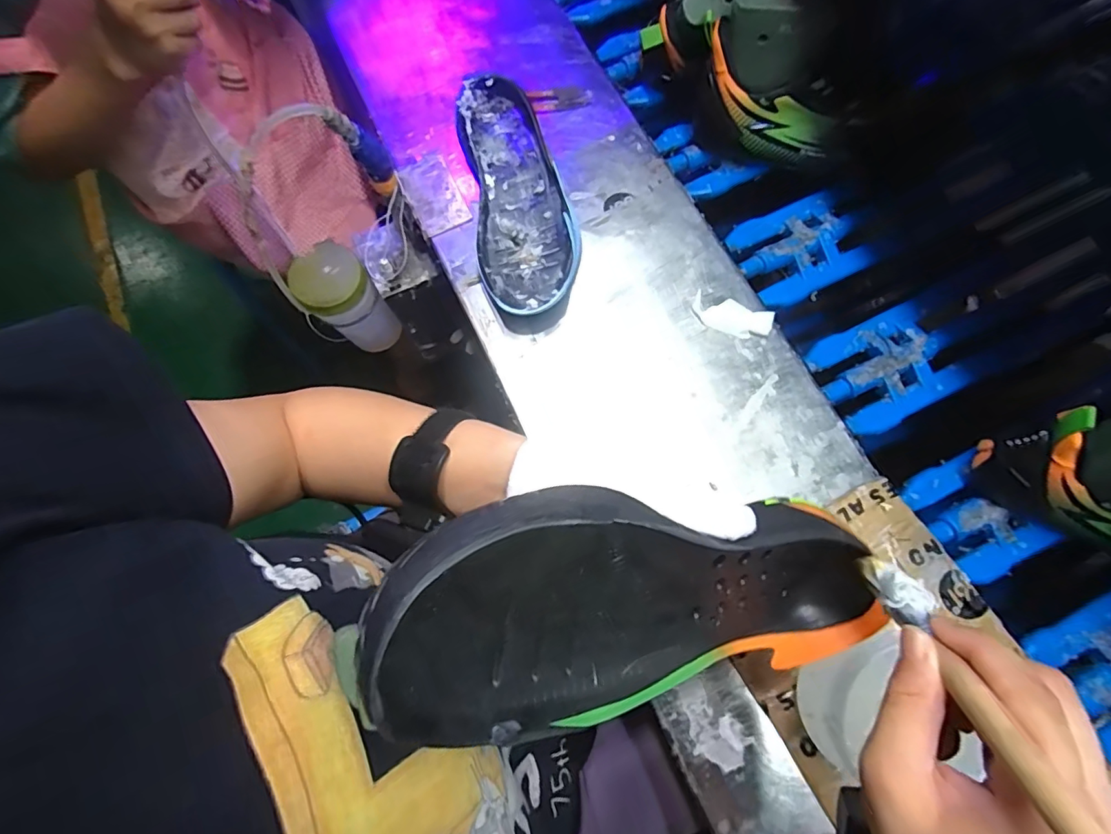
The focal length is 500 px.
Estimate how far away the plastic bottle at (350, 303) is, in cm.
57.0
